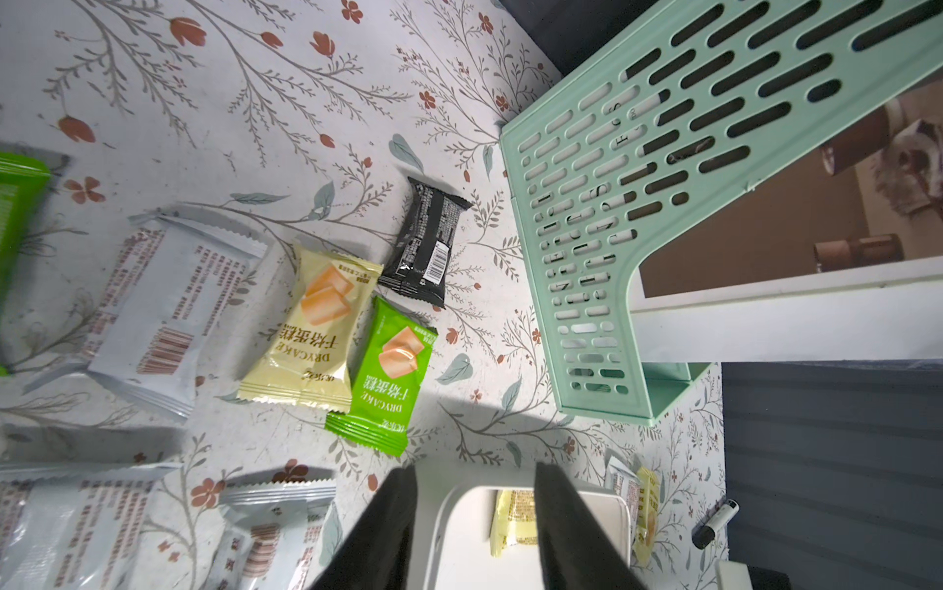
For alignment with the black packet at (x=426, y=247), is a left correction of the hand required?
Yes.
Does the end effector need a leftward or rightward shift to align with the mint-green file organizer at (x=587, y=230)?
Right.
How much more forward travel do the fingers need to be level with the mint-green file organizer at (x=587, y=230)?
19.7 centimeters.
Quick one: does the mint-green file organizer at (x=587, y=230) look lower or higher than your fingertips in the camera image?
Higher.
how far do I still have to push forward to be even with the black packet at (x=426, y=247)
16.0 centimeters.
